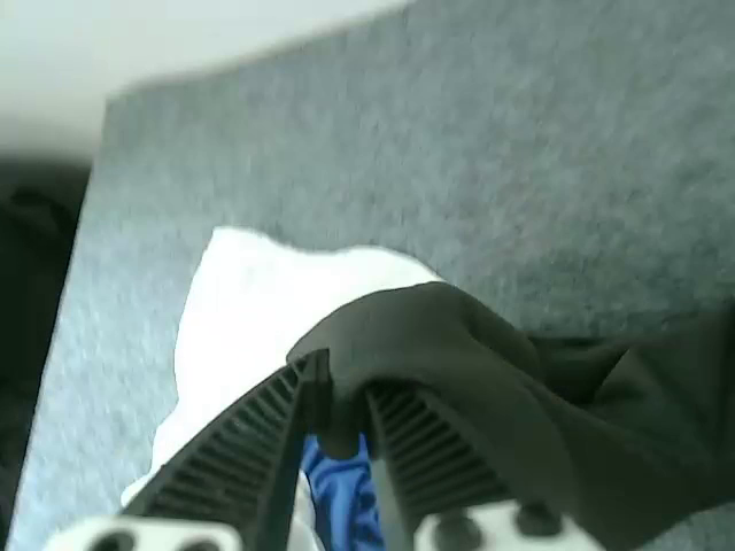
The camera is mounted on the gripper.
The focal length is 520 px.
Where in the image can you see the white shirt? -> 264,300
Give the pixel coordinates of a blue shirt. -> 339,494
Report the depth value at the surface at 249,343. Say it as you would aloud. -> Thirty-six centimetres.
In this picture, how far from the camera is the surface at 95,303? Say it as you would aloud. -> Forty-seven centimetres.
